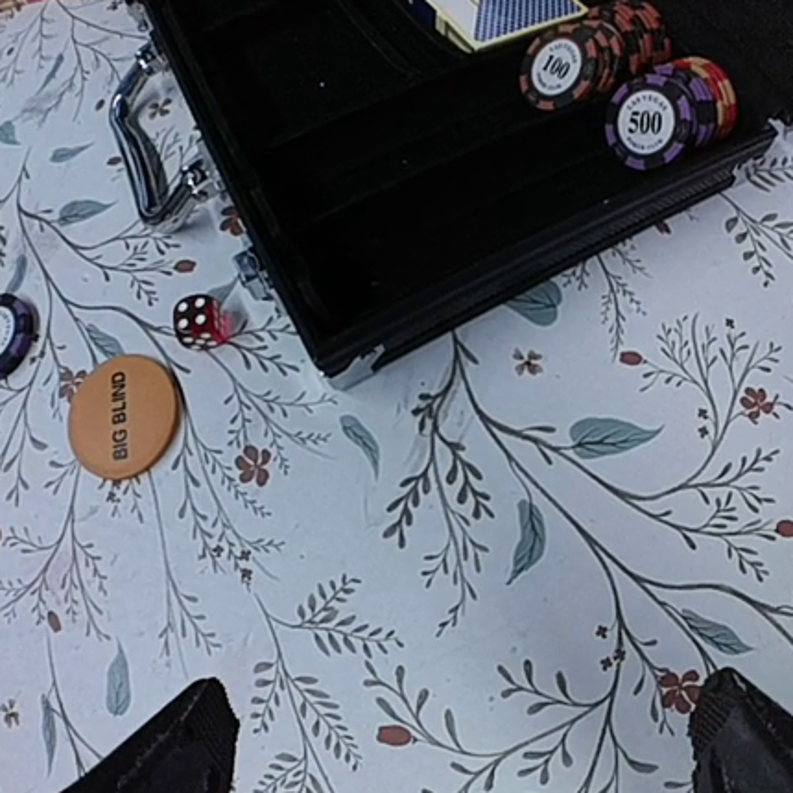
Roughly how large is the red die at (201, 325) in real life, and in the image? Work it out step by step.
Physical size ≈ 1.9 cm
Edges: (201, 295), (201, 347)
Size in pixels = 347 - 295 = 52 px
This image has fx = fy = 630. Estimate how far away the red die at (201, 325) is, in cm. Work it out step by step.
Distance = focal length * physical size / size in pixels = 630 * 1.9 / 52 = 23.0 cm
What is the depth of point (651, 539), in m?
0.20
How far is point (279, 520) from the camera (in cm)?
20.3
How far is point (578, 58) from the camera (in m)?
0.23
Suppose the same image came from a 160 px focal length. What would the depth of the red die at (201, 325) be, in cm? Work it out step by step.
Distance = focal length * physical size / size in pixels = 160 * 1.9 / 52 = 5.8 cm
